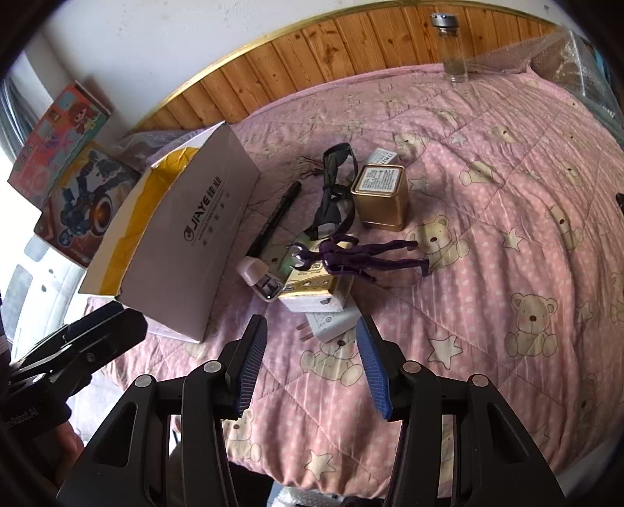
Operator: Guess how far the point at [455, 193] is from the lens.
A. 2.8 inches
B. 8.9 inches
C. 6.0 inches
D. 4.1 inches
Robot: B
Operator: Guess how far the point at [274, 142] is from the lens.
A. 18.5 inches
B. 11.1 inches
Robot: A
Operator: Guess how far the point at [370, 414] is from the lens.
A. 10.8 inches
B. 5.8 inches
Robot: B
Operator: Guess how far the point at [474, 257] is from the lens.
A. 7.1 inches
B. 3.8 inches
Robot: A
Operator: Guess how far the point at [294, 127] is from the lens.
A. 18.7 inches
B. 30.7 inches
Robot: A
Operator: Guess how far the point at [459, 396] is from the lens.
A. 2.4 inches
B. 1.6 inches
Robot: A
